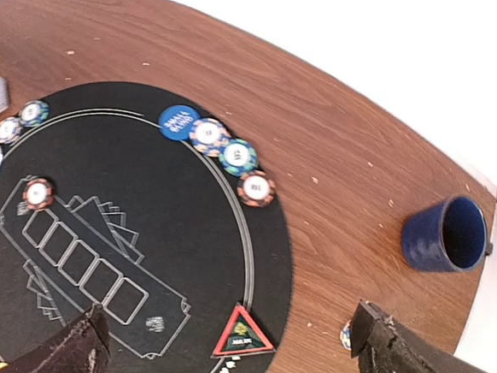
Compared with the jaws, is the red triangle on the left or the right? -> Right.
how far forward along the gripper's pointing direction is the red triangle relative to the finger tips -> 11.3 cm.
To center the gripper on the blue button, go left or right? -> Left.
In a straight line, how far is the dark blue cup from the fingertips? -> 35.1 cm.
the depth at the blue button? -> 35.2 cm.
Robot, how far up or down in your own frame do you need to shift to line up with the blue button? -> 0.6 cm up.
